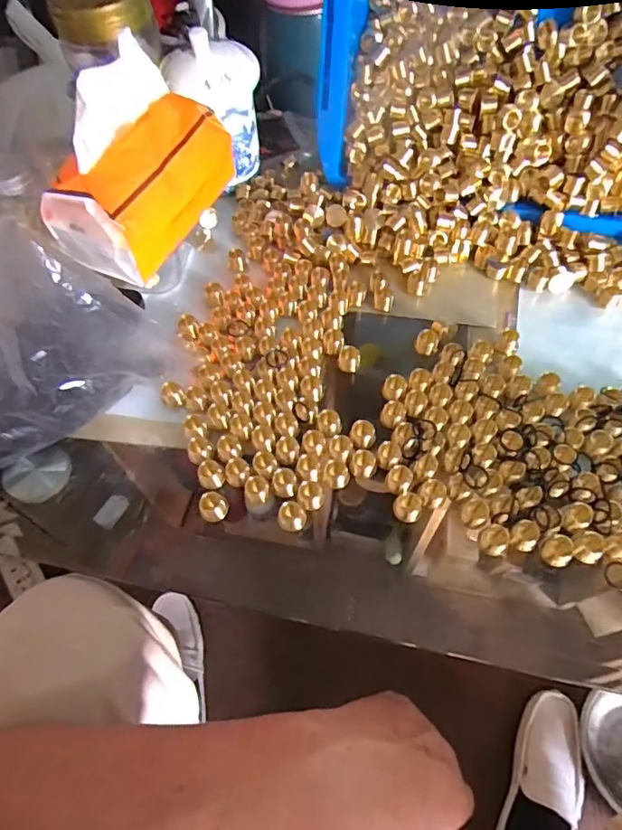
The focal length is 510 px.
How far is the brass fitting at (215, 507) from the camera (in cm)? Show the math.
Edge pixels: (213, 491), (213, 524)
Actual size ≈ 2.5 cm
Apparent size = 524 - 491 = 33 px
Depth = focal length · actual size / apparent size = 510 · 2.5 / 33 = 38.6 cm
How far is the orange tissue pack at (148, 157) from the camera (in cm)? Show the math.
Edge pixels: (194, 100), (74, 260)
Actual size ≈ 16.3 cm
Apparent size = √((194 - 74)² + (260 - 100)²) = 200 px
Depth = focal length · actual size / apparent size = 510 · 16.3 / 200 = 41.6 cm
